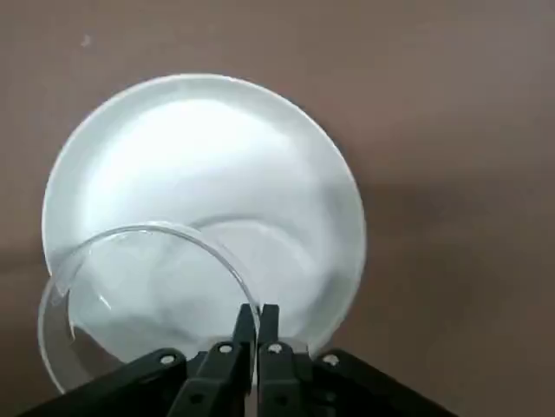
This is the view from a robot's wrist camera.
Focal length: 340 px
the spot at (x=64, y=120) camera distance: 19.8 centimeters
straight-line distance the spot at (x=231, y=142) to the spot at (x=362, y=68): 8.7 centimeters
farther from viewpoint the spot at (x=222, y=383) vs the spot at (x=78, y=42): the spot at (x=78, y=42)
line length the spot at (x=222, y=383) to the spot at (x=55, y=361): 13.8 centimeters
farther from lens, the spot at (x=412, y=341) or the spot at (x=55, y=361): the spot at (x=412, y=341)
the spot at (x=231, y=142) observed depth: 19.5 centimeters
